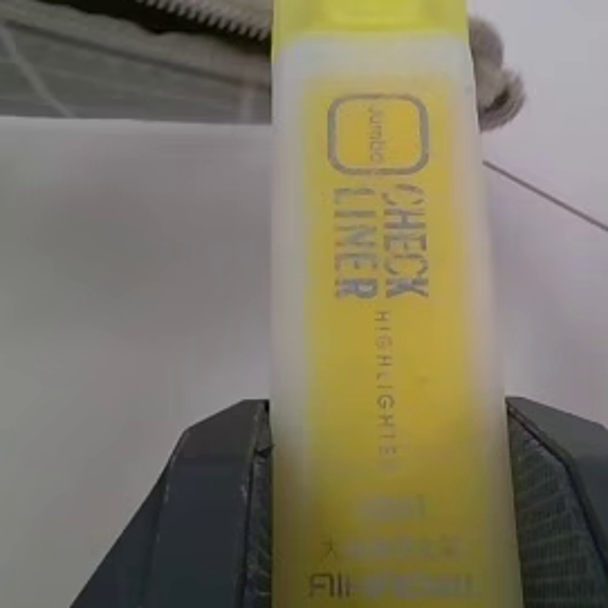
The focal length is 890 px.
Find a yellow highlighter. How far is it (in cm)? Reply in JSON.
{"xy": [389, 238], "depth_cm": 9.8}
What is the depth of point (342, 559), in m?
0.085
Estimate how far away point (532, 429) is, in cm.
8.4
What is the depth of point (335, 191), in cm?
10.0
